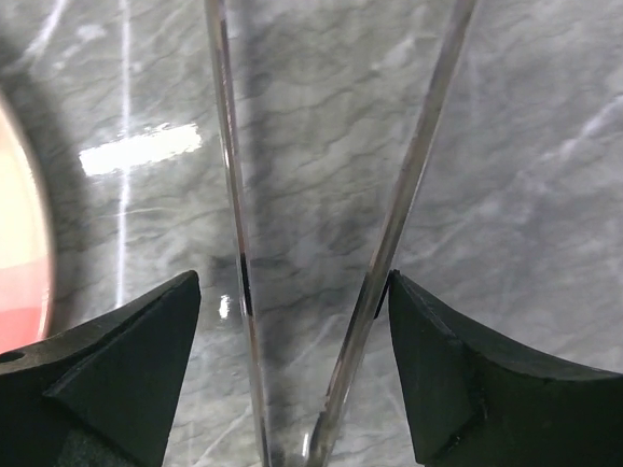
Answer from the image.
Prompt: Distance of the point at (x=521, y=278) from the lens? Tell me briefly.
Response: Maybe 16.7 centimeters.

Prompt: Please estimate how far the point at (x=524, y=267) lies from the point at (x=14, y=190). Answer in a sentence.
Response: My estimate is 18.9 centimeters.

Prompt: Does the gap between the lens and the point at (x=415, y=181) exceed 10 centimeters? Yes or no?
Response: Yes

